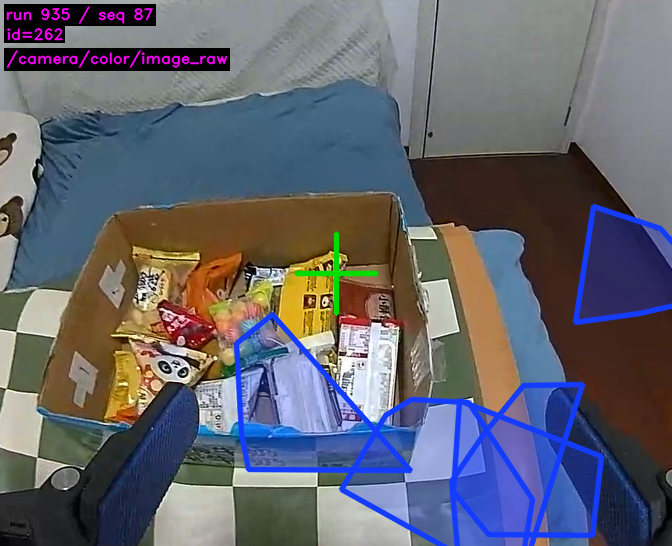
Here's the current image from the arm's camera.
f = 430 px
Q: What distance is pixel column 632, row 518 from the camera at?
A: About 5.9 cm.
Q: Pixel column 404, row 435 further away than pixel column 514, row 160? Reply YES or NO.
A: NO.
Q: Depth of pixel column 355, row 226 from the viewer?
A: About 47.7 cm.
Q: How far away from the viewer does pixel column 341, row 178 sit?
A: About 119.6 cm.
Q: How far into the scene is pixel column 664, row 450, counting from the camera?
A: About 103.1 cm.
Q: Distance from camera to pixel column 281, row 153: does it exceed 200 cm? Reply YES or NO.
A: NO.
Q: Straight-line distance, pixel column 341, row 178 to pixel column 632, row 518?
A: About 118.1 cm.
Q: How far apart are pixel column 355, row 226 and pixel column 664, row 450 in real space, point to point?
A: About 136.2 cm.
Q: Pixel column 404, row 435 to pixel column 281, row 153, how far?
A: About 113.2 cm.
